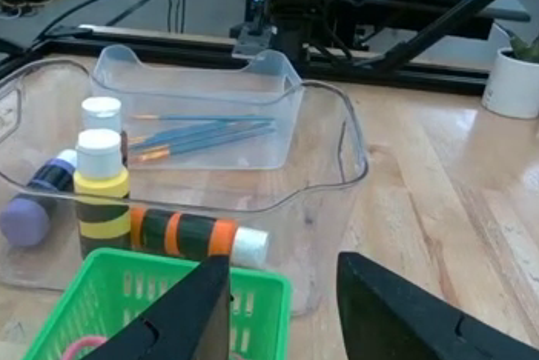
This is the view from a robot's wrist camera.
width (the white cap at 100,156): 0.9 inches
depth reading for the white cap at 100,156: 11.6 inches
the basket at 125,277 depth (from camera): 11.0 inches
